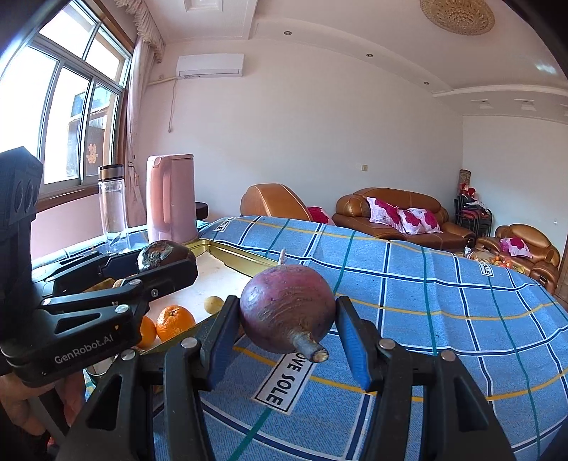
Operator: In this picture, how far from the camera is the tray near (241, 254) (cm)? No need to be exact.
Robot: 36 centimetres
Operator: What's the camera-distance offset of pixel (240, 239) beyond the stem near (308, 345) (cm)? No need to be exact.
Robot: 40 centimetres
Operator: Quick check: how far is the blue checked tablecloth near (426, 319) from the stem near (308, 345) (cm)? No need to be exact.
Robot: 27 centimetres
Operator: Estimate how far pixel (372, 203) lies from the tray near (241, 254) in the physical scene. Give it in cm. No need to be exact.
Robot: 237 centimetres
